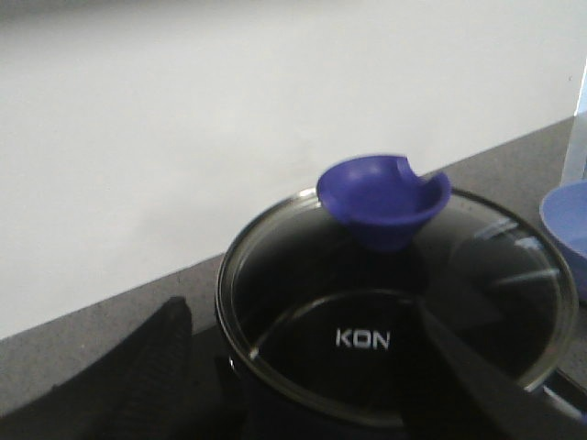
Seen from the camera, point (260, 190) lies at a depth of 494mm.
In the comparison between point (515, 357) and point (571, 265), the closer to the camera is point (515, 357).
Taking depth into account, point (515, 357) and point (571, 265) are 228mm apart.
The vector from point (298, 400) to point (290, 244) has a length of 105mm.
